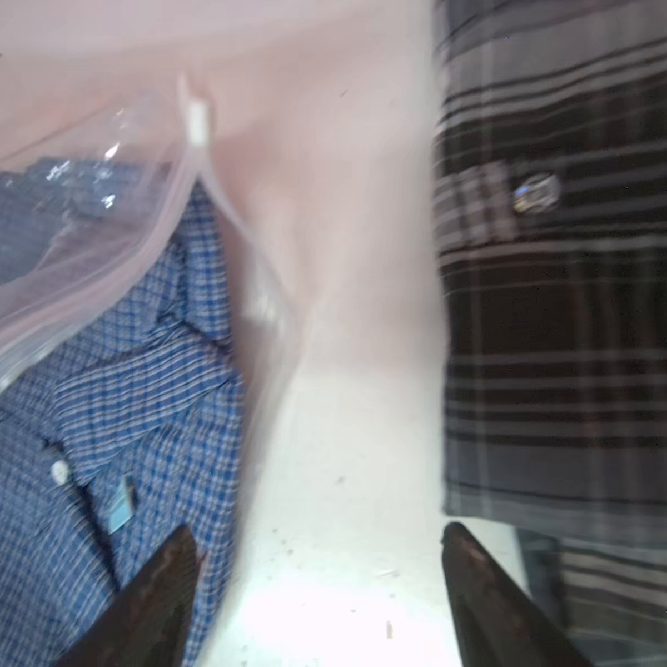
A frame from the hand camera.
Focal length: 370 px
How big is the gap between the gripper tips and the dark plaid shirt seen at [638, 358], in m? Format: JSON
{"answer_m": 0.119}
